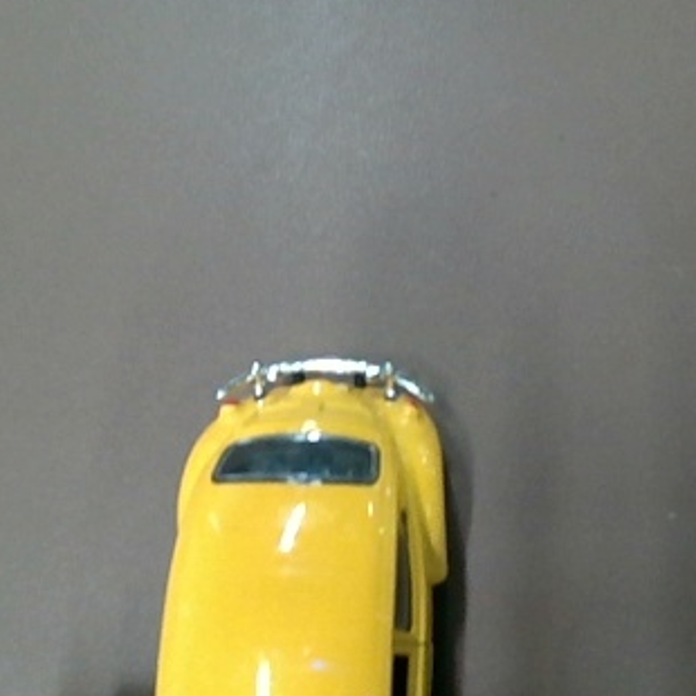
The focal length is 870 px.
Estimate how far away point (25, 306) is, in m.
0.18
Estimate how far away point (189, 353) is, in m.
0.17
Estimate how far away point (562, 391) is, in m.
0.16
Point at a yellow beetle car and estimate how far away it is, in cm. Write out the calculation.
Position in the image: (310, 555)
Endpoints: (160, 647), (429, 649)
Size in pixels = √((429 - 160)² + (649 - 647)²) = 269 px
True size ≈ 4.1 cm
Distance = focal length · true size / size in pixels = 870 · 4.1 / 269 = 13.3 cm
